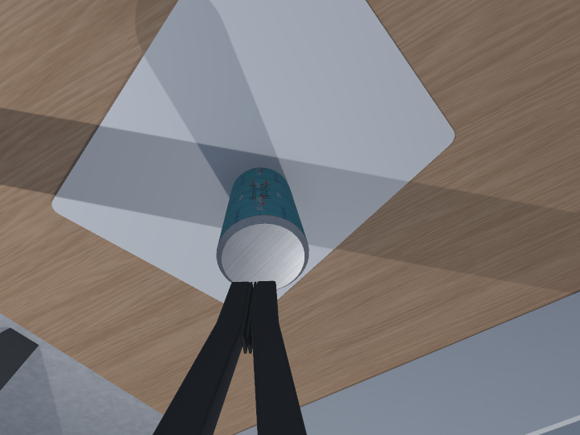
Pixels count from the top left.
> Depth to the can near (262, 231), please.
0.169 m
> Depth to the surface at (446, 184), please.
0.312 m
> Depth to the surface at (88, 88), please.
0.226 m
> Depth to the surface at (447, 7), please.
0.230 m
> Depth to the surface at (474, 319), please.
0.436 m
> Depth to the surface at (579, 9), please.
0.243 m
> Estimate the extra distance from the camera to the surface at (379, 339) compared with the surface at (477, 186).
0.113 m
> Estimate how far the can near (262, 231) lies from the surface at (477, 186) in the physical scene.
0.296 m
